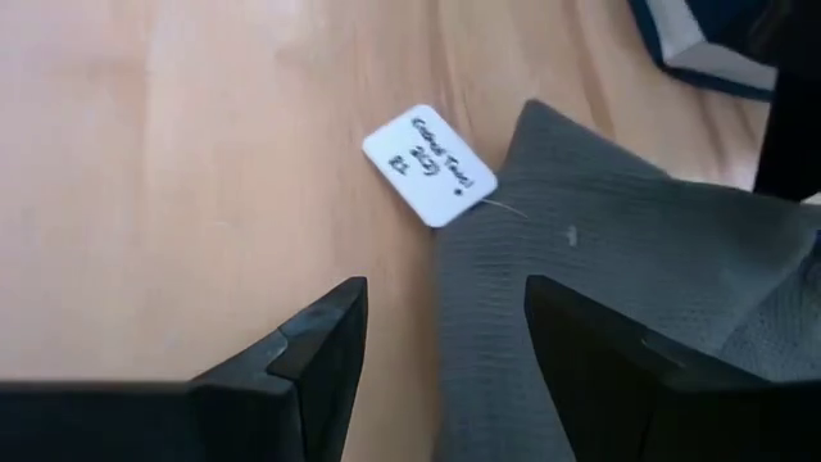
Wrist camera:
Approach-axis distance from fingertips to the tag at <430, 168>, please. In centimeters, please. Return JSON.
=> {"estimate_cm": 7.3}
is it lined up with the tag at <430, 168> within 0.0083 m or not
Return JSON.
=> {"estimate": false}
